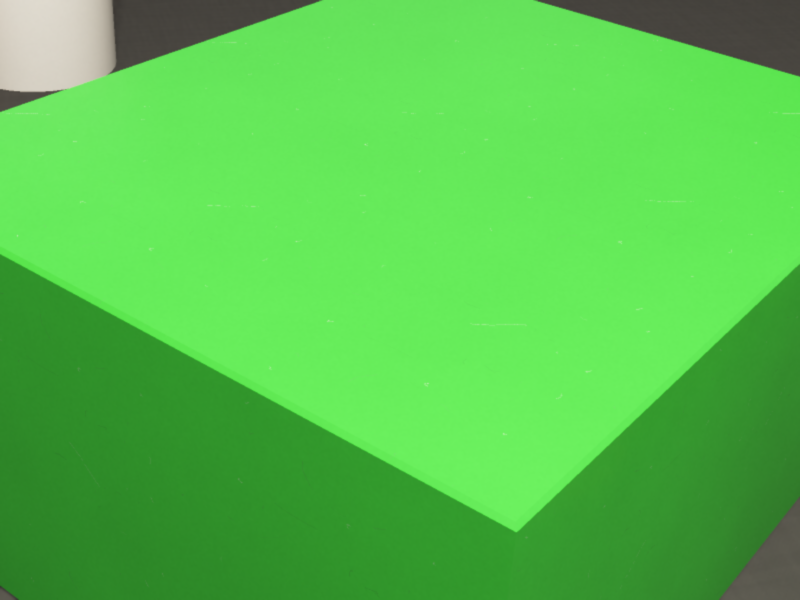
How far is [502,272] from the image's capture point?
0.707ft

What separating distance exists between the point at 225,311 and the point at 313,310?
1.4 centimetres

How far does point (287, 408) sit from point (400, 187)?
0.237 feet

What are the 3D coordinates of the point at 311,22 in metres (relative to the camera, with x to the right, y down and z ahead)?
(-0.022, -0.069, 0.315)

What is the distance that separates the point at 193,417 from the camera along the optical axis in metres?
0.197

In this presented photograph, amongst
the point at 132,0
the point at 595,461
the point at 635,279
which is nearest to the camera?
the point at 595,461

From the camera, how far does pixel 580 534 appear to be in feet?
0.598

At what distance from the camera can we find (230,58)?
0.957 feet

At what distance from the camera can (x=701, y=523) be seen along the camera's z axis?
23.7 centimetres

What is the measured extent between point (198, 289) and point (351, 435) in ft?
0.147

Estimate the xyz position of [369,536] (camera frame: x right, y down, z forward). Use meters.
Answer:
(-0.004, 0.034, 0.181)

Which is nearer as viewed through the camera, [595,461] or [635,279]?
[595,461]

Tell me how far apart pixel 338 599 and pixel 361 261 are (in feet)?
0.189

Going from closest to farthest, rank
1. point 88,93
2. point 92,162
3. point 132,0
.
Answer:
point 92,162
point 88,93
point 132,0

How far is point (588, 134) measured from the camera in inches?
10.49

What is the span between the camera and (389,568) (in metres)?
0.181

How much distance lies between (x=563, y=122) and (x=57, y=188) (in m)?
0.107

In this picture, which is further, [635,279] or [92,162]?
[92,162]

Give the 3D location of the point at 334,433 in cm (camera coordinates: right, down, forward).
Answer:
(-0.9, 1.9, 17.6)

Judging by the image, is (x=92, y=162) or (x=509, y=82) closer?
(x=92, y=162)

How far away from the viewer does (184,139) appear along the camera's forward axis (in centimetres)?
25.3

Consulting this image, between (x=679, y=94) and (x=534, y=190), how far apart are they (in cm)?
6.5

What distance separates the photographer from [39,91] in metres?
0.489
